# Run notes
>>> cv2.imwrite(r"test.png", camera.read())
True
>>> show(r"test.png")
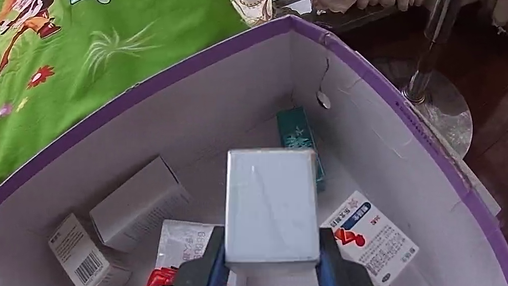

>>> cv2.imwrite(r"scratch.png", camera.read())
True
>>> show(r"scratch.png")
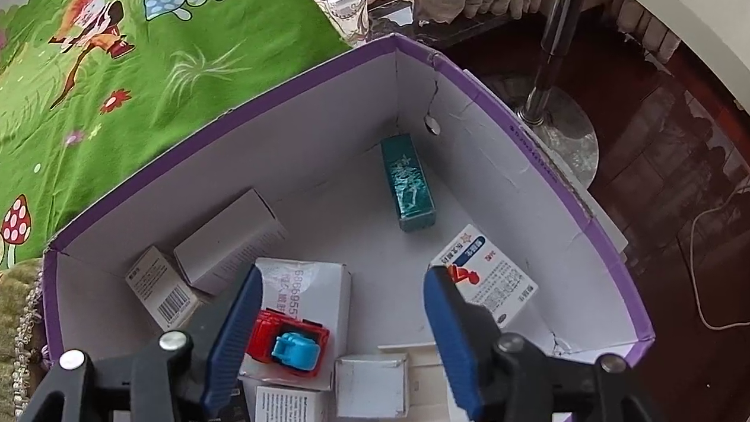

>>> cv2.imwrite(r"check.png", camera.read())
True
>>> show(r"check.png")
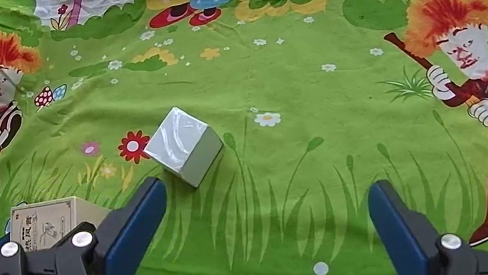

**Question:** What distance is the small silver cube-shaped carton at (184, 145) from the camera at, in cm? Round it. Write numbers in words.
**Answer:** Twenty centimetres.

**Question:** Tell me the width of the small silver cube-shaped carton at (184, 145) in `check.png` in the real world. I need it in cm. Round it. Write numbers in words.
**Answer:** Five centimetres.

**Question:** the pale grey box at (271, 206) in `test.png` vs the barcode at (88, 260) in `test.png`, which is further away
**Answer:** The barcode.

